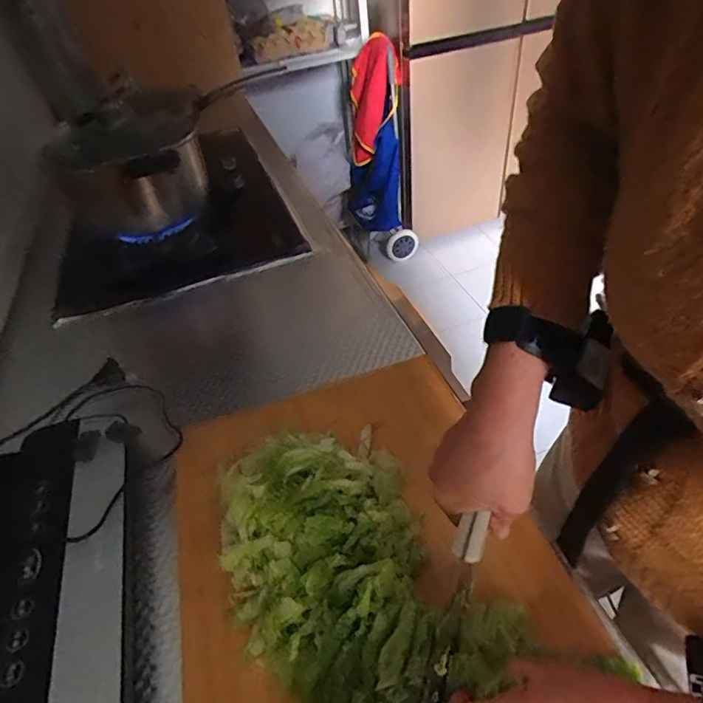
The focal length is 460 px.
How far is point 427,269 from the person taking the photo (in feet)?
5.889

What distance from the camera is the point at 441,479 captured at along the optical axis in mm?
343

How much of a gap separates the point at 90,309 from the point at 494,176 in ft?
5.390

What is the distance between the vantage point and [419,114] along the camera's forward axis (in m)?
1.578

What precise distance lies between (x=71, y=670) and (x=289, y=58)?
165.2cm

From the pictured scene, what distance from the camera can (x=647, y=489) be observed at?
286 mm

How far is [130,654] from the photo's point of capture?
393 mm

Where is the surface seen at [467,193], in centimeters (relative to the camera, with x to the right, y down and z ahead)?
(46.5, -63.8, 186.9)

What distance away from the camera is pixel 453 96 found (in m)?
1.616

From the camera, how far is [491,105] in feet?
5.644

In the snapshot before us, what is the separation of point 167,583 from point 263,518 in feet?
0.431

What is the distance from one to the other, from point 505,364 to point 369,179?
155.9cm

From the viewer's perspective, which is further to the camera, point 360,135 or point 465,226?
point 465,226

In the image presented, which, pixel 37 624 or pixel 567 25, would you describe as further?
pixel 37 624

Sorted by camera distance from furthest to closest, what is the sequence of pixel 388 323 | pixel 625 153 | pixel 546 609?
pixel 388 323
pixel 546 609
pixel 625 153

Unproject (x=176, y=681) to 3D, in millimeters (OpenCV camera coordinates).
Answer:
(-144, 272, 383)

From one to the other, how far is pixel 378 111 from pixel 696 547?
1.542 m

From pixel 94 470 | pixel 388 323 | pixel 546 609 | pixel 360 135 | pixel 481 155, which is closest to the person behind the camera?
pixel 546 609

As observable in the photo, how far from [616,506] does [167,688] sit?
0.376 metres

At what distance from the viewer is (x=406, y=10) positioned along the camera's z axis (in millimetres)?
1346

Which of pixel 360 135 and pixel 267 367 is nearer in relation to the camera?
pixel 267 367

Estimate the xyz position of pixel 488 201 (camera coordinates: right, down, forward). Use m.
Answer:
(0.565, -0.617, 1.915)

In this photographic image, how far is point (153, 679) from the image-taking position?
0.382 meters
